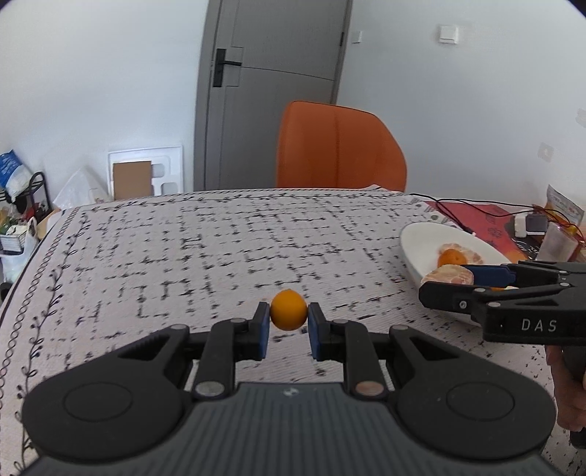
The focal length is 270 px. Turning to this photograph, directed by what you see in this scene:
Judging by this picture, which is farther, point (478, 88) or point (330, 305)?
point (478, 88)

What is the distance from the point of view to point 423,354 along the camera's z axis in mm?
80

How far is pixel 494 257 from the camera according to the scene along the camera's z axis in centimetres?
32.7

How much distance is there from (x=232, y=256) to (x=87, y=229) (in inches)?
8.47

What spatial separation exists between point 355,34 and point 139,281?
5.912ft

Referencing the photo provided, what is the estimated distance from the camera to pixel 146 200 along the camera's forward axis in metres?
0.386

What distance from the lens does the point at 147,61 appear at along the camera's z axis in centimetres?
108.1

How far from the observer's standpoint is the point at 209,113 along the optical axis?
138.6 cm

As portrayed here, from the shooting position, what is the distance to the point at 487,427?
3.7cm

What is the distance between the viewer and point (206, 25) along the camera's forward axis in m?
1.076

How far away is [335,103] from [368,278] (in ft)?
5.453

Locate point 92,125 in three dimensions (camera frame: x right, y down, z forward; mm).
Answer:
(-1128, -677, 1133)

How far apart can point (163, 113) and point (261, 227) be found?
4.456 ft

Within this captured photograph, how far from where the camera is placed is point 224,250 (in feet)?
0.997

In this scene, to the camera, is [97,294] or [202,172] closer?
[97,294]

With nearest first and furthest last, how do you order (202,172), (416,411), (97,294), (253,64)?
(416,411), (97,294), (253,64), (202,172)

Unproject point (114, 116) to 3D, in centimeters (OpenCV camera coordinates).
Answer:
(-99.2, -71.7, 117.2)

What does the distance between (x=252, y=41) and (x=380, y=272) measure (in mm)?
1540

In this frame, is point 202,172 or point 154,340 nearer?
point 154,340

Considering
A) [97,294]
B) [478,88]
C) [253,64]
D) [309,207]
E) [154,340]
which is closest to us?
[154,340]

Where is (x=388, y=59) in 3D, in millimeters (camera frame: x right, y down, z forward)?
(507, -971, 1120)

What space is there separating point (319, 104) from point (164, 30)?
110.0cm

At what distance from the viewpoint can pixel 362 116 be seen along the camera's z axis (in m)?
0.812
